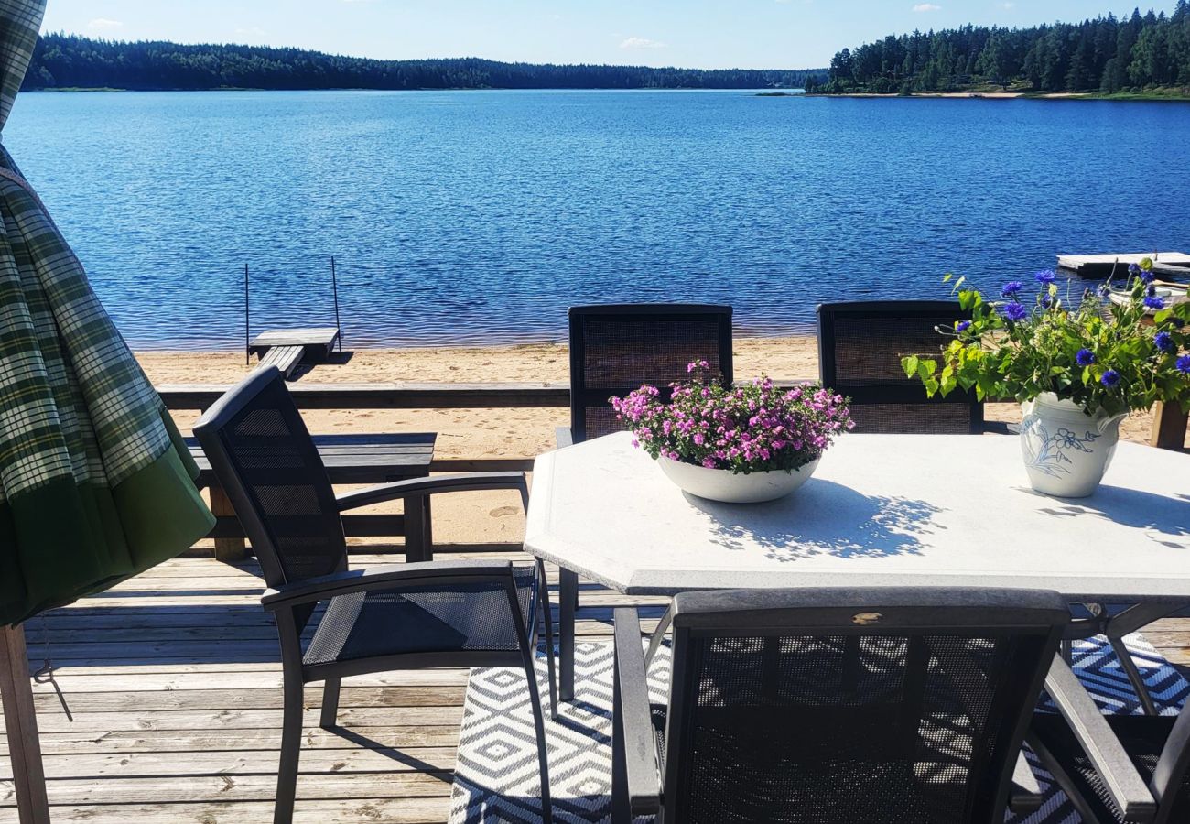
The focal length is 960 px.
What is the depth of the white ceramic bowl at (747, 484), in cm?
198.8
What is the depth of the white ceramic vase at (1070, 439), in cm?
200.8
